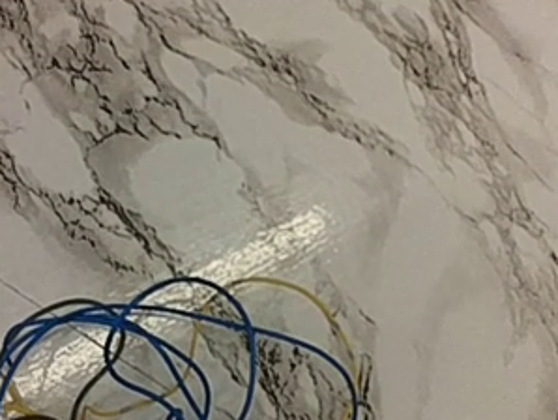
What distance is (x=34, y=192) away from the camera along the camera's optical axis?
9.58 inches

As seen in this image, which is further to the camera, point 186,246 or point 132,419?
point 186,246

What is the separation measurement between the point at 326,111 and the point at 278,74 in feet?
0.09

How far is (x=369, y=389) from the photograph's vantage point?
25.5 cm

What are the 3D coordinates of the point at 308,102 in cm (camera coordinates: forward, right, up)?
(27.8, 1.3, 4.7)

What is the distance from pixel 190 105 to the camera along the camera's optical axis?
0.872 ft

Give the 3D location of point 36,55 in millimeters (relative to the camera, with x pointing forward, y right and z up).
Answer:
(256, -102, 67)

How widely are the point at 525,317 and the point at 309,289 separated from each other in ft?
0.34

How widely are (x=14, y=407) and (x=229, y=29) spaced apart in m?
0.18

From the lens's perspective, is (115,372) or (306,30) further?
(306,30)

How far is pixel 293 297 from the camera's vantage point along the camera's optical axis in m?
0.26

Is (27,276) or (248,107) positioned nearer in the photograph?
(27,276)

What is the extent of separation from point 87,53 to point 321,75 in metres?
0.10

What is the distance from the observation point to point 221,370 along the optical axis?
24.4 cm

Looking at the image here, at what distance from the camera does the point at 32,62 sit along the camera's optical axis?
255 mm

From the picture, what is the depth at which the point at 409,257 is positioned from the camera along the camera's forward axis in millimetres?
272

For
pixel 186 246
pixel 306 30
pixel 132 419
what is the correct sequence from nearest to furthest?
pixel 132 419, pixel 186 246, pixel 306 30

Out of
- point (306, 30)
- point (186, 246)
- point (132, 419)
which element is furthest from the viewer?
point (306, 30)

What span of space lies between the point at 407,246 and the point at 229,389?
9.6 centimetres

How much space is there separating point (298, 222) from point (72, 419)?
119mm

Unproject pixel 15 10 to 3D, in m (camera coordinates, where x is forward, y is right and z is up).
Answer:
(0.259, -0.114, 0.090)

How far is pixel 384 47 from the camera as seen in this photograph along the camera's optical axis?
0.29 meters

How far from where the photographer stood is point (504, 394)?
0.880 feet
